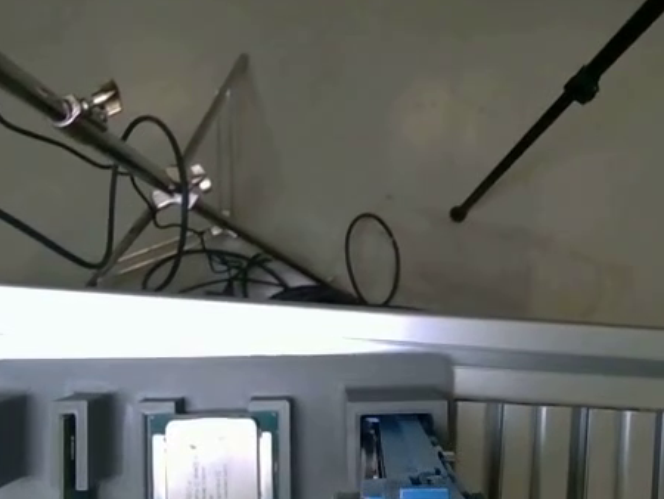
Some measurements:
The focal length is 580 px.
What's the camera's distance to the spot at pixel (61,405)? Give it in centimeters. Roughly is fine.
23
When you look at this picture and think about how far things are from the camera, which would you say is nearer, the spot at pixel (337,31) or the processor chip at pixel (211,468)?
processor chip at pixel (211,468)
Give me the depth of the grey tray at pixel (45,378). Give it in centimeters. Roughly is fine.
25
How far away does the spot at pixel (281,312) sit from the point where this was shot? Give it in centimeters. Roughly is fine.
26
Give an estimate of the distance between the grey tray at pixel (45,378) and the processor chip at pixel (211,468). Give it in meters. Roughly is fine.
0.08
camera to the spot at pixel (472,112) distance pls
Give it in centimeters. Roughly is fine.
113
